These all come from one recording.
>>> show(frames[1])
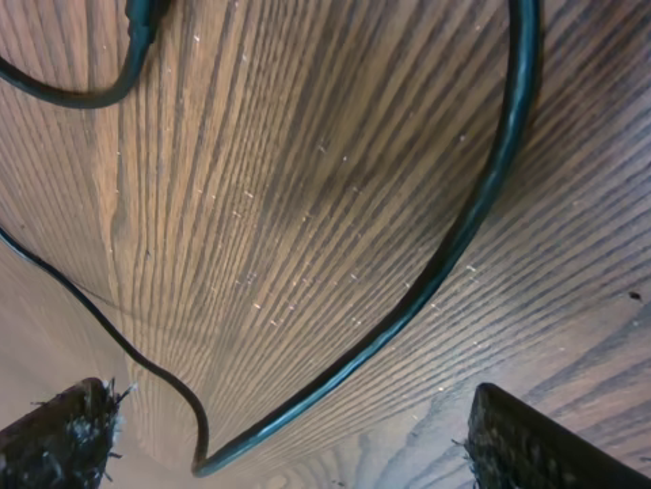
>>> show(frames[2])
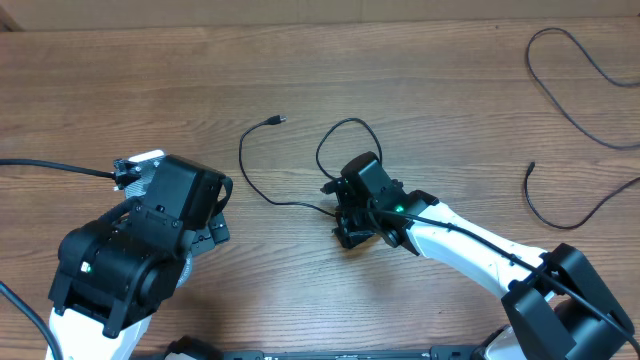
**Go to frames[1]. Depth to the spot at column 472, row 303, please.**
13.1 centimetres.

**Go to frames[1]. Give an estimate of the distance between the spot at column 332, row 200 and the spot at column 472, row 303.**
5.1 centimetres.

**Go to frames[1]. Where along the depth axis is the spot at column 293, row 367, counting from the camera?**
21.6 centimetres.

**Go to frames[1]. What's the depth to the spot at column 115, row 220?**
19.4 centimetres.

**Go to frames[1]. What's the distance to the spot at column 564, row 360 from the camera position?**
13.1 centimetres.

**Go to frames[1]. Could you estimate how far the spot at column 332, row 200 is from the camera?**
12.7 centimetres.

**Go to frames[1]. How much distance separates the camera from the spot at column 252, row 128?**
12.1 centimetres.

